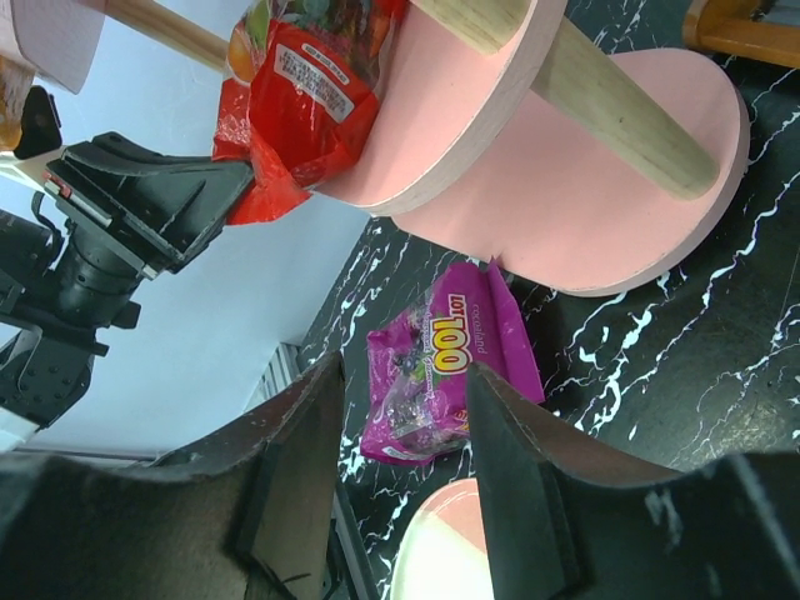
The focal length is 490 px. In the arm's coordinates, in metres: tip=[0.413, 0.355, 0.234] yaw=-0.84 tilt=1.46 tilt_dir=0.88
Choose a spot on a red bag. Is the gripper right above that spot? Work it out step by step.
Red bag: at (306, 59)
Spot straight below the gripper: (711, 460)
Gap right in the image: about -0.035 m
Gap up in the image: about 0.166 m
Image right, in the arm's axes = (cos(yaw), sin(yaw)) = (cos(-0.84), sin(-0.84)) = (0.667, -0.745)
Image up, in the arm's axes = (-sin(yaw), cos(yaw)) = (0.745, 0.667)
Move = gap right * image right + gap up * image up = -0.035 * (0.667, -0.745) + 0.166 * (0.745, 0.667) = (0.100, 0.137) m
Target = tip + move = (0.413, 0.355) + (0.100, 0.137) = (0.513, 0.492) m
Length of the move = sqrt(0.100^2 + 0.137^2) = 0.170 m
Lined up (within 0.02 m)? 0.170 >= 0.02, so no
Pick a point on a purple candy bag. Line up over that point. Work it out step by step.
Purple candy bag: at (465, 321)
Spot straight below the gripper: (711, 460)
Gap right in the image: about -0.121 m
Gap up in the image: about 0.117 m
Image right, in the arm's axes = (cos(yaw), sin(yaw)) = (cos(-0.84), sin(-0.84)) = (0.667, -0.745)
Image up, in the arm's axes = (-sin(yaw), cos(yaw)) = (0.745, 0.667)
Move = gap right * image right + gap up * image up = -0.121 * (0.667, -0.745) + 0.117 * (0.745, 0.667) = (0.006, 0.168) m
Target = tip + move = (0.413, 0.355) + (0.006, 0.168) = (0.419, 0.523) m
Length of the move = sqrt(0.006^2 + 0.168^2) = 0.168 m
Already lined up (within 0.02 m)? 0.168 >= 0.02, so no
